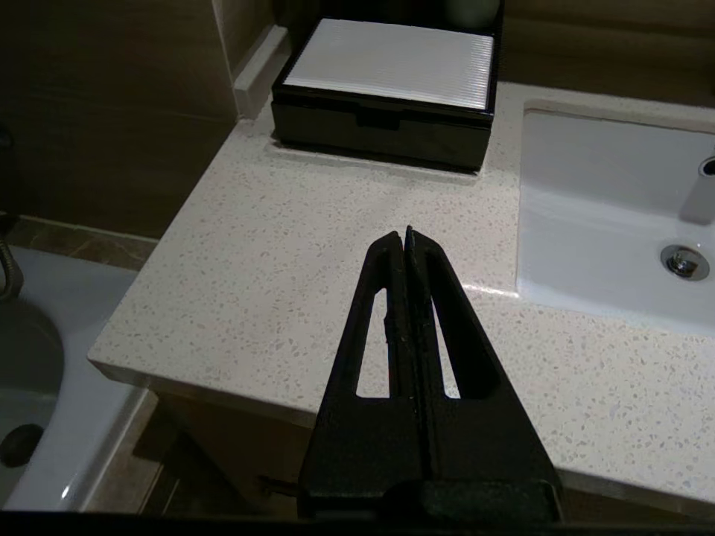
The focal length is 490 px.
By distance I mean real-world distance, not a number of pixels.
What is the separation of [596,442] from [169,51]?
0.522 m

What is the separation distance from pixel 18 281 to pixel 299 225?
0.496 m

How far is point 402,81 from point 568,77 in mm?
257

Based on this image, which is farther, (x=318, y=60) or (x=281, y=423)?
(x=318, y=60)

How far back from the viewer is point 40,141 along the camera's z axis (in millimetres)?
657

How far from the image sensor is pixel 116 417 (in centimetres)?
56.9

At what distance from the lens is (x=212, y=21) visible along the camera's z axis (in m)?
0.459

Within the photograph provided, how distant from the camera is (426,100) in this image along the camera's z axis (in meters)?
0.456

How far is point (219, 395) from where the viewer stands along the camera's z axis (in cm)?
35.8

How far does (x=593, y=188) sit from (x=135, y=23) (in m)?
0.574

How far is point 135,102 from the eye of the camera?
560mm

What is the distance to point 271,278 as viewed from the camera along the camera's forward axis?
41.3 cm

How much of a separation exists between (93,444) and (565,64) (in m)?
0.735

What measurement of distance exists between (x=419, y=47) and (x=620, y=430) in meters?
0.412

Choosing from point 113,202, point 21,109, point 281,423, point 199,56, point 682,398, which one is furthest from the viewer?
point 113,202

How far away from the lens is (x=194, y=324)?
386mm

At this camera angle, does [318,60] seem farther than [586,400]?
Yes

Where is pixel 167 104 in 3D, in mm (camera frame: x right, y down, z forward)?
(-218, -187, 552)

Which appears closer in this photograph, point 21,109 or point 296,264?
point 296,264

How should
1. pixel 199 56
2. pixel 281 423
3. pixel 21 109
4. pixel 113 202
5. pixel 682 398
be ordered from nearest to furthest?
pixel 682 398 → pixel 281 423 → pixel 199 56 → pixel 21 109 → pixel 113 202

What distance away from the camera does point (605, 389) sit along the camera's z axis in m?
0.347

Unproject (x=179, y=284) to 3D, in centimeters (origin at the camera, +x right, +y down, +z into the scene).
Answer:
(-15.1, 1.4, 41.0)

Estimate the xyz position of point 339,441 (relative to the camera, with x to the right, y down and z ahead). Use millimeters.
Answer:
(-3, 27, 76)
